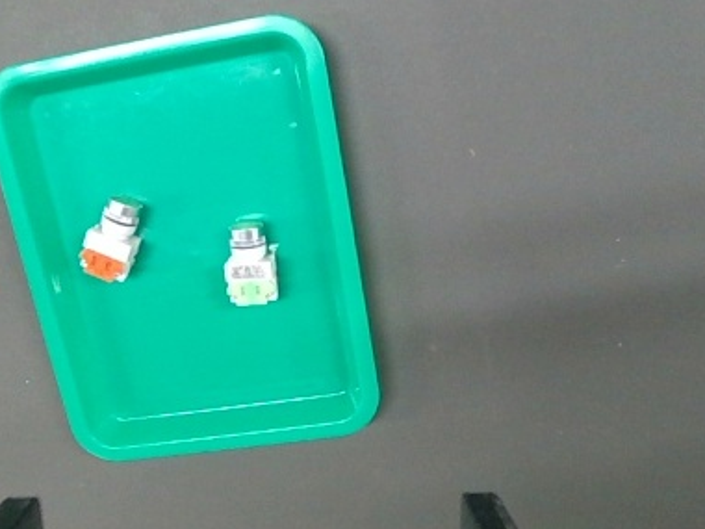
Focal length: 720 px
(1) is the spot at pixel (184, 498) further away than 130 cm from cam
Answer yes or no.
Solution: No
(2) At which pixel can you see a green-topped white switch, and how far away, in cm?
Solution: (249, 266), 55.1 cm
